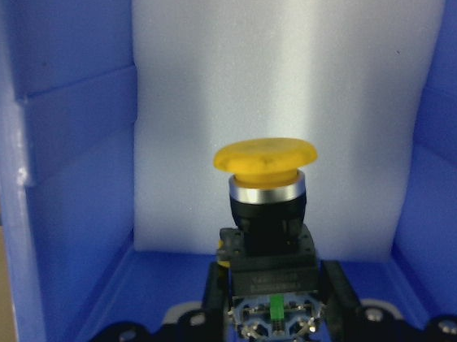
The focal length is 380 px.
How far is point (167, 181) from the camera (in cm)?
24.6
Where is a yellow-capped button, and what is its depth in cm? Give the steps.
Pixel: (267, 162)
Edges: (214, 163), (308, 163)
Apparent span = 308 - 214 = 94 px
True span: about 3.7 cm
Depth = focal length * true span / apparent span = 380 * 3.7 / 94 = 15.0 cm
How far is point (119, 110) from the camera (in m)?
0.205
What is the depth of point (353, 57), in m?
0.221
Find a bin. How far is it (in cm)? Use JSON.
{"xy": [61, 74], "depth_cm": 14.5}
